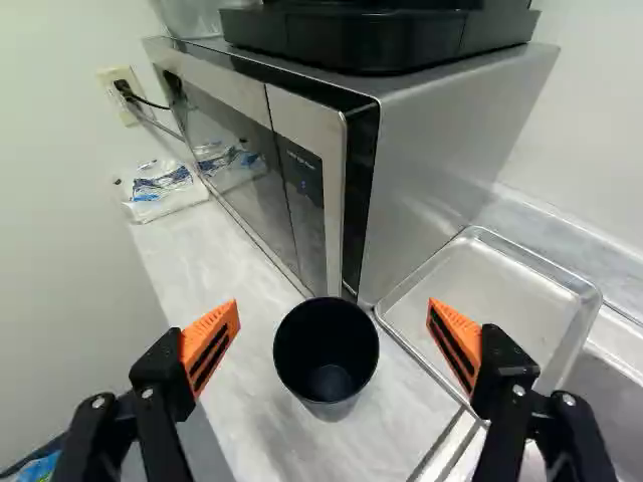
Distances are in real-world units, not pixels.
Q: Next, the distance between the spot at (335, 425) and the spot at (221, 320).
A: 24.0 cm
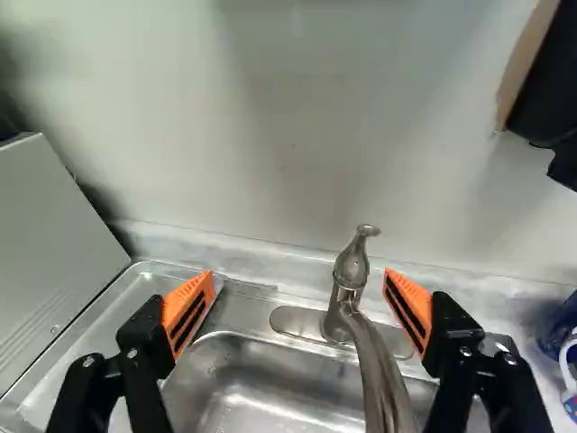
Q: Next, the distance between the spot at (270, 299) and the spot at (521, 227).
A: 43.7 cm
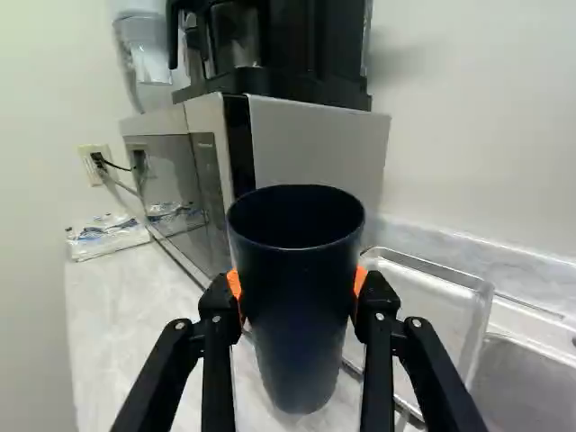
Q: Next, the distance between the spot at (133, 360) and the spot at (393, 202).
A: 58.7 cm
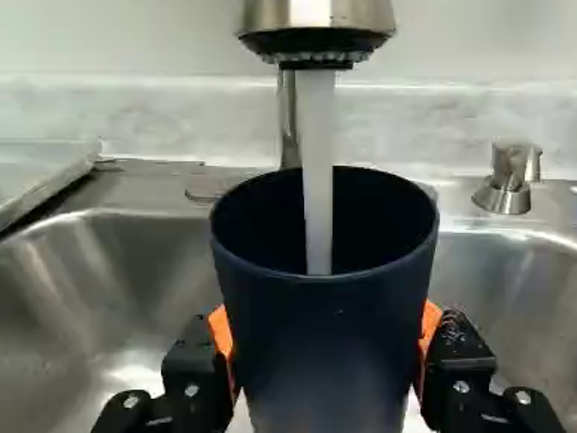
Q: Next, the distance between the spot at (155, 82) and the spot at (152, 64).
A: 2.5 cm
